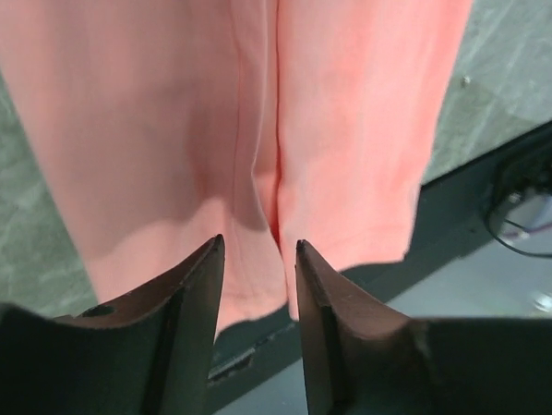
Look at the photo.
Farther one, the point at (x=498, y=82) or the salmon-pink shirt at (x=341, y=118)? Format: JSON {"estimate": "point at (x=498, y=82)"}
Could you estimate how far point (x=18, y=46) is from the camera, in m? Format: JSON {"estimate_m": 0.113}
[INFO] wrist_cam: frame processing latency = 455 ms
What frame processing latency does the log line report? The log line reports a frame processing latency of 455 ms.
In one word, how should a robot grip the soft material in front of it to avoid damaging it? Gently
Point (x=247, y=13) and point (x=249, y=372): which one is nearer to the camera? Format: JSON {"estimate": "point (x=247, y=13)"}
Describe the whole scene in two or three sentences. A piece of salmon-pink fabric lies on a mottled grey-green surface, with a fold running down its middle. Two dark gripper fingers reach in from the bottom of the view, close to the lower edge of the fabric. A dark band and a paler, blurry area can be seen beyond the surface on the right.
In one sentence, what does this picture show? It shows a dark two-fingered gripper above a pink piece of cloth lying on a greyish surface.
